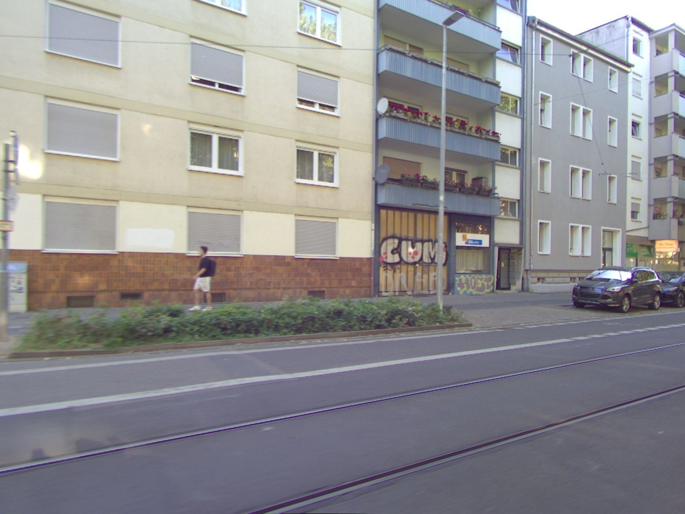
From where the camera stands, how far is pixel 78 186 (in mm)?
12162

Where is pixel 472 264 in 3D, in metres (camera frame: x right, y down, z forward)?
(6.63, 0.35, 21.92)

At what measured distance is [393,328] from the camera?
10515 mm

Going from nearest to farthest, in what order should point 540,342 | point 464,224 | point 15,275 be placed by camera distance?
point 540,342 < point 15,275 < point 464,224

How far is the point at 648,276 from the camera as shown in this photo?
17913mm

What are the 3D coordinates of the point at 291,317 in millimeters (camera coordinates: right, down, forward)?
(-1185, 1324, 9610)

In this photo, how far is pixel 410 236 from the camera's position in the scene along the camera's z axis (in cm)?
1927

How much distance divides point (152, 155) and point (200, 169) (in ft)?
5.05

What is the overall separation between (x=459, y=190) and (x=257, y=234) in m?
10.1

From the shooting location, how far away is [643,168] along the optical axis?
3106 cm

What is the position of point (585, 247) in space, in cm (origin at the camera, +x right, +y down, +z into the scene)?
(1503, -58, 2684)

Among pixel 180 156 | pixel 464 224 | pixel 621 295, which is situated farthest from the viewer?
pixel 464 224

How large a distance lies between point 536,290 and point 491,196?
5.08 m

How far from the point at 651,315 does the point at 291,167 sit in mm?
12855

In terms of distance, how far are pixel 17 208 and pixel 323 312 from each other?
893 cm

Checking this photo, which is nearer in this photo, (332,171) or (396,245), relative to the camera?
(332,171)

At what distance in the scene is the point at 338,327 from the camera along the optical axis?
990 cm

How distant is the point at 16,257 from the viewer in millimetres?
11333

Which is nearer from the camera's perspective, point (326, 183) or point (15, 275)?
point (15, 275)

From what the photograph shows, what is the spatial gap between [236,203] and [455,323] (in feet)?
27.3

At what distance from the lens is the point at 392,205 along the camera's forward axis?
61.5 ft

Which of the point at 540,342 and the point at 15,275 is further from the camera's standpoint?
the point at 15,275

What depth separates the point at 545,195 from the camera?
80.2 feet
